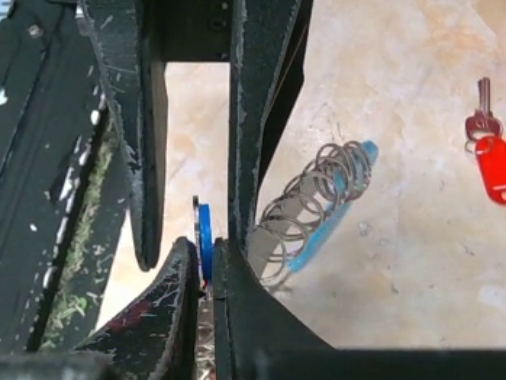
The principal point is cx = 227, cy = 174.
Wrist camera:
camera frame (x forward, y right, z down): where is the red key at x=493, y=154 relative to the fingertip point, in centimeters?

(23.3, 18.4, -3.4)

